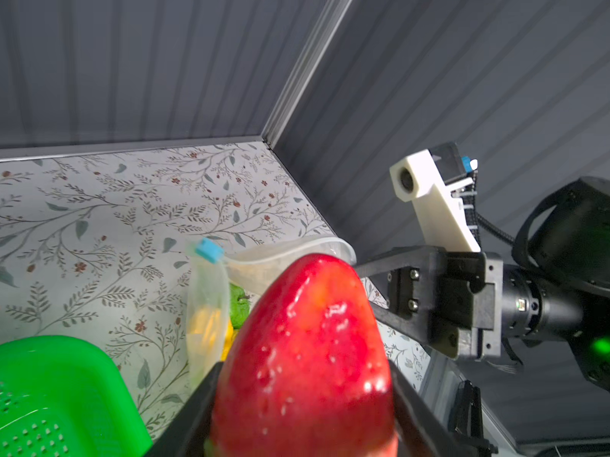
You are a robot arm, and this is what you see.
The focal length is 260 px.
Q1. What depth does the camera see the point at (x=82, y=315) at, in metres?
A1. 0.32

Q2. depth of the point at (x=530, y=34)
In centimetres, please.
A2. 43

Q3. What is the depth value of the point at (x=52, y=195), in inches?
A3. 15

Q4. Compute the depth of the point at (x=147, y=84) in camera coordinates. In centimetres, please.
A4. 47

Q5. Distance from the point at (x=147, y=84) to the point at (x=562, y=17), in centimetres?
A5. 69

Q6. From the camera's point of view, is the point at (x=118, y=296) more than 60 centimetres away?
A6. no

